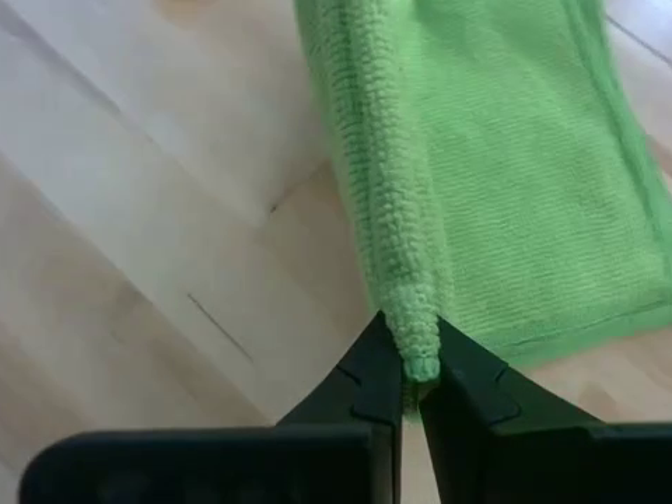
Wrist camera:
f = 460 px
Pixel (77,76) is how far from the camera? 0.202 meters
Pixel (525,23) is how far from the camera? 0.190 meters
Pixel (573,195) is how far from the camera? 0.177 meters
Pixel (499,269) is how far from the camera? 0.172 meters
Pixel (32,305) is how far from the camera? 0.185 meters
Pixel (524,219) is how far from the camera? 0.176 meters
